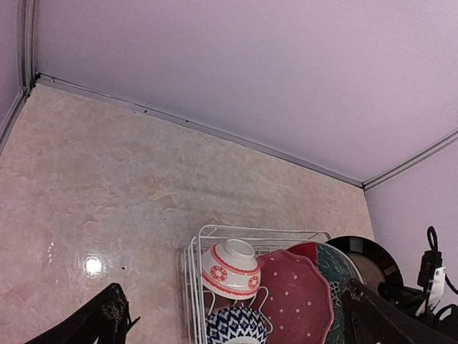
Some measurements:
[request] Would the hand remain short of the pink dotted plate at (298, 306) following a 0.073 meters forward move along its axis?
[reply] Yep.
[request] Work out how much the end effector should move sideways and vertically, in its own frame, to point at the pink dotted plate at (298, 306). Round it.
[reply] Right 4 inches, then down 10 inches.
